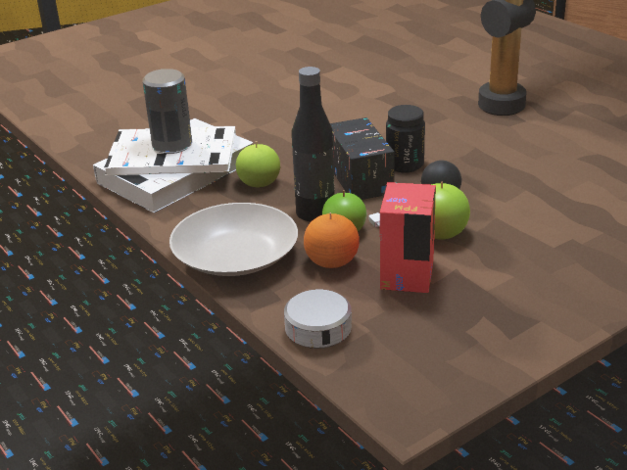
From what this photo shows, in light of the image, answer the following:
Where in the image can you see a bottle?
[312,149]

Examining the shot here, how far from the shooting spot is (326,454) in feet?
7.420

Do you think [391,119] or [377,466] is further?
[377,466]

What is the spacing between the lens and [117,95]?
1877 mm

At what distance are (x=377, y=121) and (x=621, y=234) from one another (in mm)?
514

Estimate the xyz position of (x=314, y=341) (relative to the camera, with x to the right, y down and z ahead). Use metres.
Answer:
(0.002, 0.131, 1.194)

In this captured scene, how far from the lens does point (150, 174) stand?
1.529m

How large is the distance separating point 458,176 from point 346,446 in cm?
101.5

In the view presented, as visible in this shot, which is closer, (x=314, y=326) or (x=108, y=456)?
(x=314, y=326)

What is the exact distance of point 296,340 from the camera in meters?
1.205

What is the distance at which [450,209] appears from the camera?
135.4cm

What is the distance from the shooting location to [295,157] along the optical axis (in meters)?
1.413

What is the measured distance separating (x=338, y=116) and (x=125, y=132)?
0.387 meters

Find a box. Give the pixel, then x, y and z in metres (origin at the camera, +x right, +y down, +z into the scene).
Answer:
(407,237), at (0.121, 0.003, 1.251)

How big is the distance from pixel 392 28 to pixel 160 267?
1.182 metres

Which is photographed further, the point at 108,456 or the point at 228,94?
the point at 108,456

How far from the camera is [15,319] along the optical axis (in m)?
2.754

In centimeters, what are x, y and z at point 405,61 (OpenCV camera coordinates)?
(18.6, -35.3, 196.3)

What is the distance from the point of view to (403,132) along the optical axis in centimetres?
152.8
